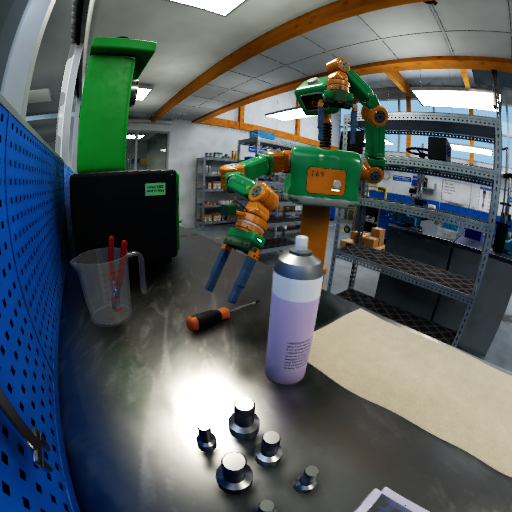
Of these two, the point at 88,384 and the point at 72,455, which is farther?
the point at 88,384

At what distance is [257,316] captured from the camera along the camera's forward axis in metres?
0.55

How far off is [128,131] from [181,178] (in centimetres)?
170.5

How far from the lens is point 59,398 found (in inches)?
9.73

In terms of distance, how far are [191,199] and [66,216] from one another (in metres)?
5.10

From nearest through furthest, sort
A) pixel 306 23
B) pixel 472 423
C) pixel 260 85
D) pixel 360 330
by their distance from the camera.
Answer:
pixel 472 423 → pixel 360 330 → pixel 306 23 → pixel 260 85

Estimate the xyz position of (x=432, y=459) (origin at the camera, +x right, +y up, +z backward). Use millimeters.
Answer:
(228, -263, -183)

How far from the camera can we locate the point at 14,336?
0.17 meters

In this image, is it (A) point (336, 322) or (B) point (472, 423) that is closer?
(B) point (472, 423)

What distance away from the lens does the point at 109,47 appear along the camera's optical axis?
0.52 m

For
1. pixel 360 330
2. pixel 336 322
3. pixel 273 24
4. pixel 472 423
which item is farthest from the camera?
pixel 273 24

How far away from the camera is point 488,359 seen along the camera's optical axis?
1.38 meters

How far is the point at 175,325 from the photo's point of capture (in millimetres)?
490

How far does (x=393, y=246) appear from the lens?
7.029ft

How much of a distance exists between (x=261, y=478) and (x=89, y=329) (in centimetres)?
43.8

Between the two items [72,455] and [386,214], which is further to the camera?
[386,214]

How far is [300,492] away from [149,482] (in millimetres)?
164

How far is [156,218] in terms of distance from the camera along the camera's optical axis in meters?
0.77

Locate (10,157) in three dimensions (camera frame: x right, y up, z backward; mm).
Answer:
(-322, 129, -192)

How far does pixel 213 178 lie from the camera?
601.4cm

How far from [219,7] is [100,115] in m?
1.48

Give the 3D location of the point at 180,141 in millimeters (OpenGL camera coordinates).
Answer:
(-1764, 2675, -5192)

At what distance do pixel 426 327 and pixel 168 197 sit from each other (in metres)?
1.98
